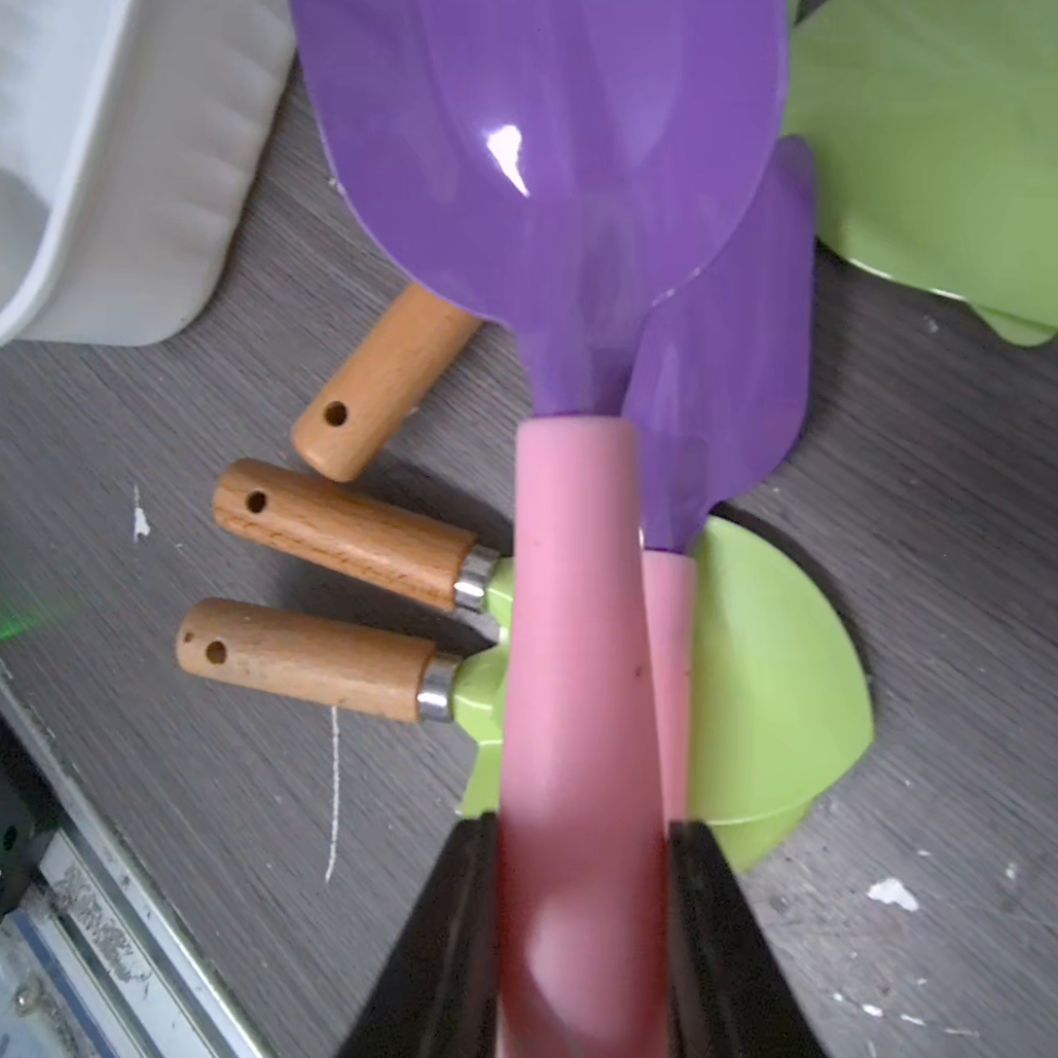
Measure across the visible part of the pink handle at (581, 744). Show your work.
Physical span ≈ 1.9 cm
Edges: (504, 746), (657, 744)
Span in the image = √((657 − 504)² + (746 − 744)²) = 153 px
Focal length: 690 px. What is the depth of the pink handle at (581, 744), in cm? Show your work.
Distance = focal length × physical span / span in the image = 690 × 1.9 / 153 = 8.6 cm
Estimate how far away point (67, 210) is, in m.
0.187
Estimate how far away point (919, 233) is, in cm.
16.0
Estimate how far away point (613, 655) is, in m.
0.087
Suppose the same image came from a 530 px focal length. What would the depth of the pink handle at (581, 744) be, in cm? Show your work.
Distance = focal length × physical span / span in the image = 530 × 1.9 / 153 = 6.6 cm
